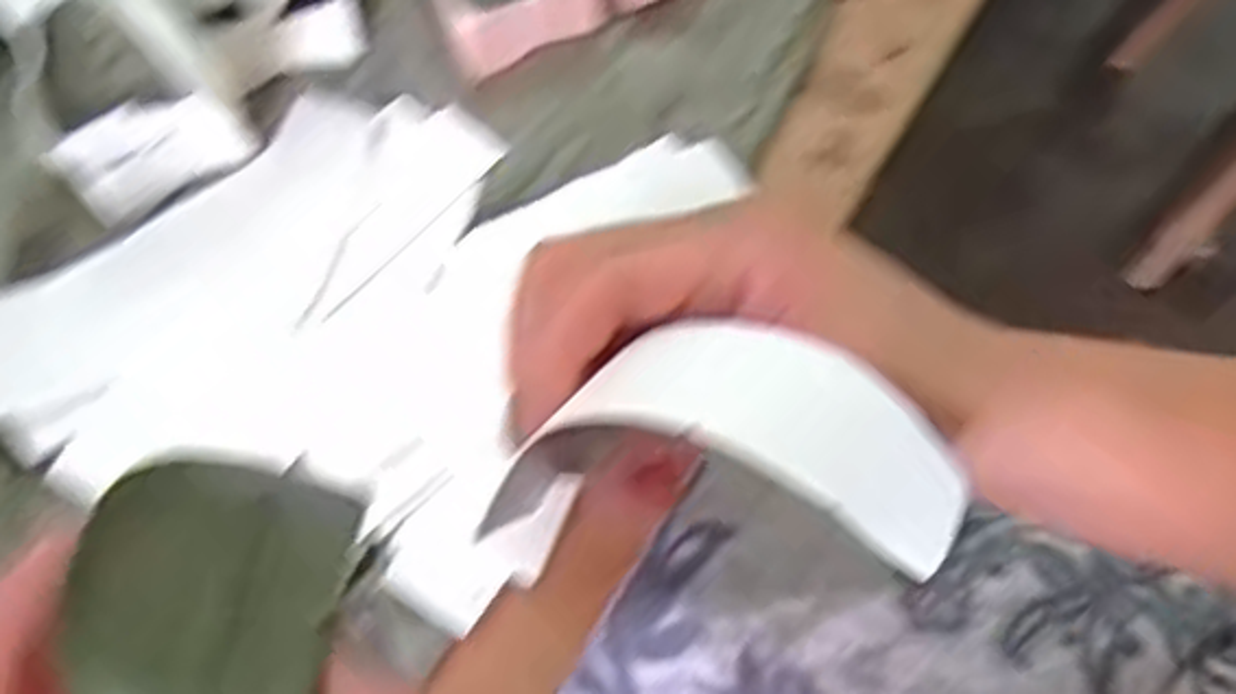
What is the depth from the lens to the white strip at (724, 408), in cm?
28.8
